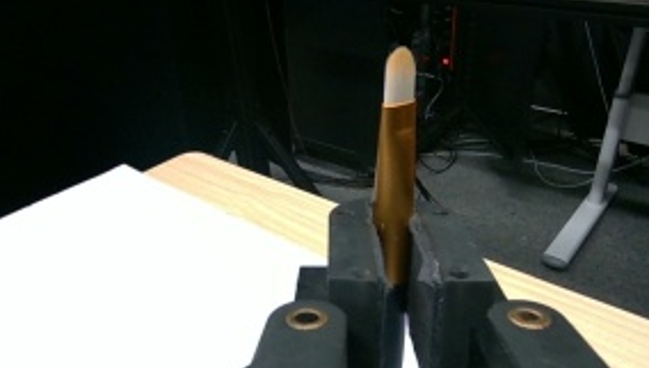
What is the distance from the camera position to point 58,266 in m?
0.468

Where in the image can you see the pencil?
(394,165)

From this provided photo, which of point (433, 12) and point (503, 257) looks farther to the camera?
point (433, 12)

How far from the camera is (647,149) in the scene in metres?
1.609

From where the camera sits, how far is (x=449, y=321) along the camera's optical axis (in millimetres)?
75

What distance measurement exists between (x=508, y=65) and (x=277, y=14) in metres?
0.801

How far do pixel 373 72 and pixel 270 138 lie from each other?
392 millimetres

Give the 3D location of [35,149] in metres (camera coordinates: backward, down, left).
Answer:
(-1.265, -0.084, 0.720)

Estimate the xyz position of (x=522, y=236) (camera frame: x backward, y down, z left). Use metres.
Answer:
(-1.481, 0.160, -0.603)

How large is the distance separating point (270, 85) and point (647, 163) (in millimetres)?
1341

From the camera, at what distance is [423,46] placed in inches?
76.05

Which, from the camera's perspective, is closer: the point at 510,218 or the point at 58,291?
the point at 58,291

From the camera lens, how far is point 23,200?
126.8 centimetres

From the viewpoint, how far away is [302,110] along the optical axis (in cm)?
176.3

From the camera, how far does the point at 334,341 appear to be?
0.064m

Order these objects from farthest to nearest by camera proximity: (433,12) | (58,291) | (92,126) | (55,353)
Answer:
1. (433,12)
2. (92,126)
3. (58,291)
4. (55,353)

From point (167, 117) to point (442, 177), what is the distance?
97.8 centimetres

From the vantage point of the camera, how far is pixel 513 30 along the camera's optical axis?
5.467 feet
